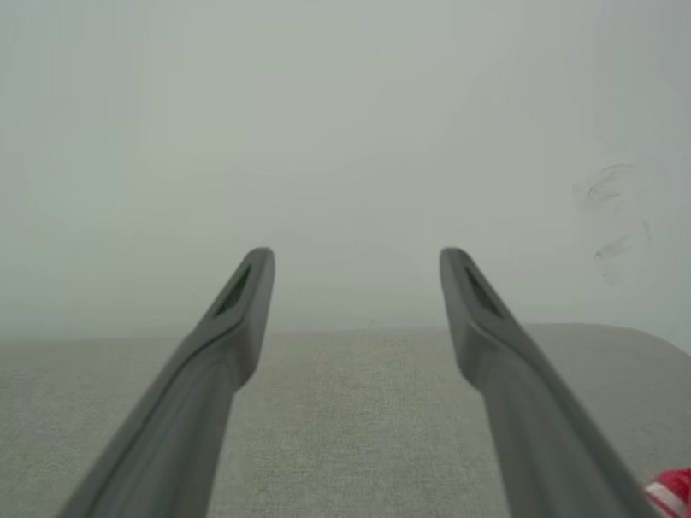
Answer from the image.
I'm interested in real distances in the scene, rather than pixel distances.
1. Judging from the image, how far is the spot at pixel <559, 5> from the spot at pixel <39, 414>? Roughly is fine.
71 cm
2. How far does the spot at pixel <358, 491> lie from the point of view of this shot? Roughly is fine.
28 cm
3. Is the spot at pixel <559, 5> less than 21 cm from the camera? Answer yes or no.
no
